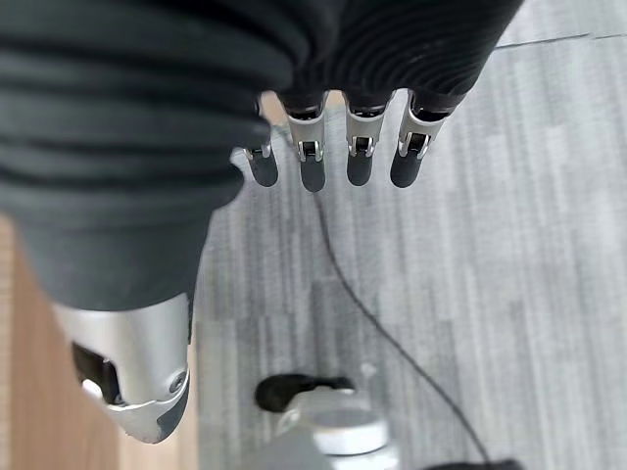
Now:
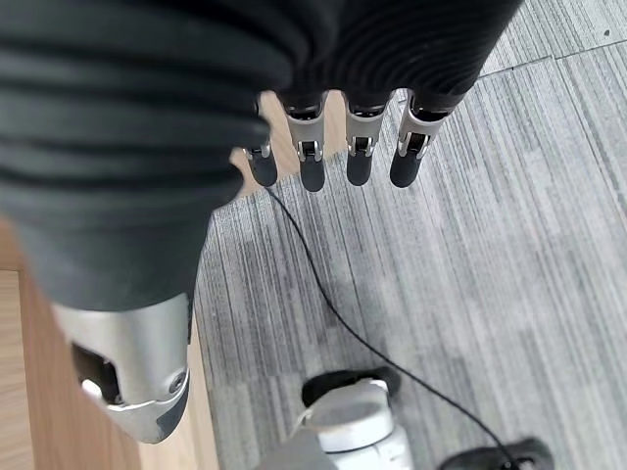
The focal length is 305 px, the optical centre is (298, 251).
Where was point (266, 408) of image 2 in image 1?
[252, 346]
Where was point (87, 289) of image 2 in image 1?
on the gripper
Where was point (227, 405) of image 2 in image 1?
[213, 339]
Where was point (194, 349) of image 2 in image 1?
hidden
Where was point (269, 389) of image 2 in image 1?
[257, 328]
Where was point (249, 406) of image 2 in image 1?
[235, 342]
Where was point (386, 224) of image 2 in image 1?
hidden
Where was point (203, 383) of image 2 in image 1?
hidden
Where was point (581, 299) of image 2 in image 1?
[577, 277]
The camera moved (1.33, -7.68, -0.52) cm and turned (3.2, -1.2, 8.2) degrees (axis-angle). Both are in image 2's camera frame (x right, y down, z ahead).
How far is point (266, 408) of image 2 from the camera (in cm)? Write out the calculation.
Same point in image 1: (252, 346)
Lens distortion: small
With the camera's turn undone = (252, 346) rotated by (-3.2, 1.2, -8.2) degrees = (273, 370)
Shift in y = 370 - 408 = -38 px
Pixels from centre = 370 - 251 = 119 px
Depth = (focal length * move down - pixels from centre * move ahead) / shift = (305 * (-7.68) - 119 * (-0.52)) / (-38) = (-2342.4 - (-61.88)) / (-38) = -2280.52 / (-38) = 60.0 cm
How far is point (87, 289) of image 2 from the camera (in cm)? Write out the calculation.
Same point in image 1: it moves with the camera, so can't triangulate
Depth by eye: about 5.2 cm
